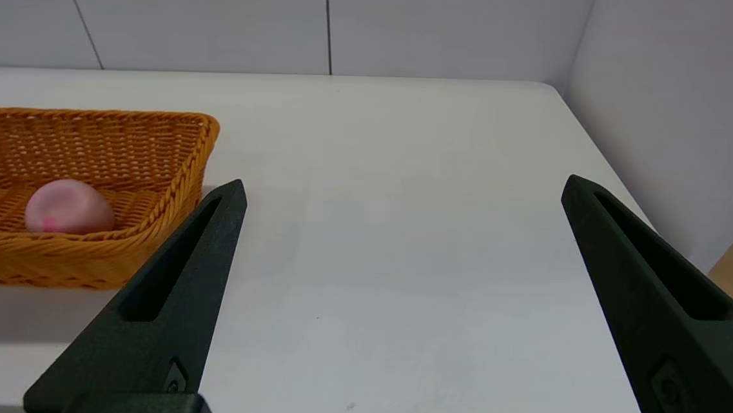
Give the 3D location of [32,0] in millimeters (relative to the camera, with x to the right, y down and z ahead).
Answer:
(-505, -311, 625)

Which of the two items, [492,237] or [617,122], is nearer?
[492,237]

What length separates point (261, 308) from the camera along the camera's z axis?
32.9 cm

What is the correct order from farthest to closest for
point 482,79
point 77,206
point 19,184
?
point 482,79 > point 19,184 > point 77,206

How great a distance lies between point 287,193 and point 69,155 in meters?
0.221

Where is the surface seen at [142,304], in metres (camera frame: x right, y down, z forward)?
(-0.044, 0.020, 0.082)

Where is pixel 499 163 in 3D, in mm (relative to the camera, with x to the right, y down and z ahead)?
(153, -49, 479)

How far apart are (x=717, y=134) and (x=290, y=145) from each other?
1.415 ft

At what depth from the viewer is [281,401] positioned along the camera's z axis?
273 millimetres

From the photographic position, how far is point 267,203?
428 mm

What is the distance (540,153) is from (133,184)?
0.456 m

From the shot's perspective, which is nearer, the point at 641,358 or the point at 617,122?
the point at 641,358

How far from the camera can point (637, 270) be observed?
8.7cm

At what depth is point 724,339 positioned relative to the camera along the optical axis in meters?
0.071

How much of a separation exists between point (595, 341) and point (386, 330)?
153mm

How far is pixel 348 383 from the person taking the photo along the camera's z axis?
28.1 centimetres

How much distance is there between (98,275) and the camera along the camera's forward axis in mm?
313

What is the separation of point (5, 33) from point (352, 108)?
0.582 m

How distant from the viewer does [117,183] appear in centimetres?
43.1

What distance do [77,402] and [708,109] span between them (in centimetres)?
49.2

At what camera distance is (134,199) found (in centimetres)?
42.3

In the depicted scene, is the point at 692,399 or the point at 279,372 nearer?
the point at 692,399

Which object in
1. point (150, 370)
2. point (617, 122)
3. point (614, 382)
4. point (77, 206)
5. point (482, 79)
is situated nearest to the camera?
point (150, 370)
